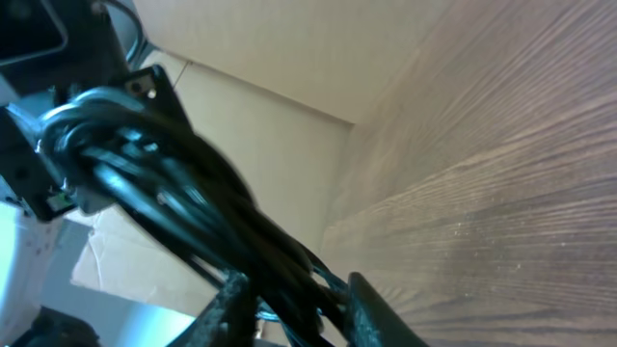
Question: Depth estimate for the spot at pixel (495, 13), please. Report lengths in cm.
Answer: 42.7

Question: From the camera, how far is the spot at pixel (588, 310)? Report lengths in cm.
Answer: 20.0

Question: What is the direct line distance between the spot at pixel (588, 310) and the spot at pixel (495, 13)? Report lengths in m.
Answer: 0.390

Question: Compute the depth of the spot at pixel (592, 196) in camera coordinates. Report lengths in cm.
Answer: 22.1

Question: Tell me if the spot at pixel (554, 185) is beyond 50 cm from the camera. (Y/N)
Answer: N

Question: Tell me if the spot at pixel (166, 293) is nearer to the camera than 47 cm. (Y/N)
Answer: N

